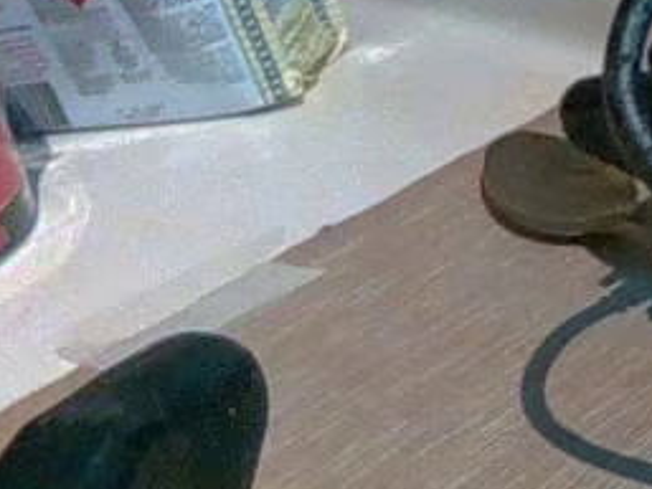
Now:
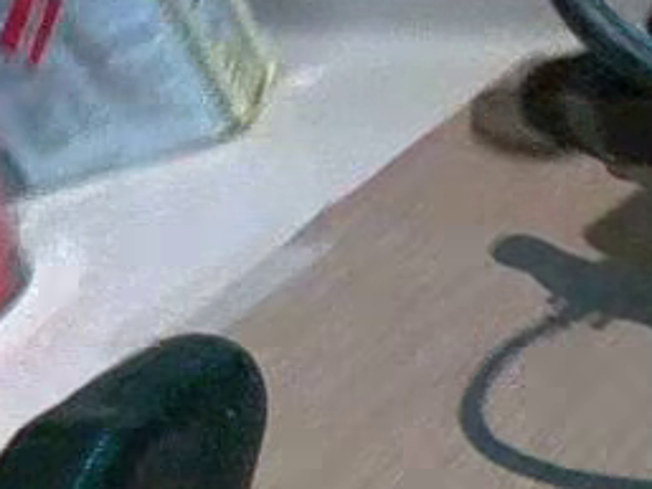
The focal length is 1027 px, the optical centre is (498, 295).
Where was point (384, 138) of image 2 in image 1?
[425, 145]
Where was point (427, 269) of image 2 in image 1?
[410, 327]
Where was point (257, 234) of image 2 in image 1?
[259, 236]
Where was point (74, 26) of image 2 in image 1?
out of view
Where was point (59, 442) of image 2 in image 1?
on the gripper
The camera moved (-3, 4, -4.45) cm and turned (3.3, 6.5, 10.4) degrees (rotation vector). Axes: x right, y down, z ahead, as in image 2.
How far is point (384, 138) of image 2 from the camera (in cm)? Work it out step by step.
Same point in image 1: (425, 145)
Lens distortion: small
Corrected for the turn = (425, 145) rotated by (-3.3, -6.5, -10.4) degrees = (287, 229)
Parallax in x = 287 - 384 = -97 px
Pixels from centre = 287 - 498 = -211 px
Depth = (focal length * move right - pixels from centre * move ahead) / parallax = (1027 * (-3) - (-211) * (-4.45)) / (-97) = (-3081 - 938.95) / (-97) = -4019.95 / (-97) = 41.4 cm
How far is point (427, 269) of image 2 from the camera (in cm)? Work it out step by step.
Same point in image 1: (410, 327)
Lens distortion: small
Corrected for the turn = (410, 327) rotated by (-3.3, -6.5, -10.4) degrees = (304, 414)
Parallax in y = 414 - 269 = 145 px
Pixels from centre = 414 - 295 = 119 px
Depth = (focal length * move down - pixels from centre * move ahead) / parallax = (1027 * 4 - 119 * (-4.45)) / 145 = (4108 - (-529.55)) / 145 = 4637.55 / 145 = 32.0 cm
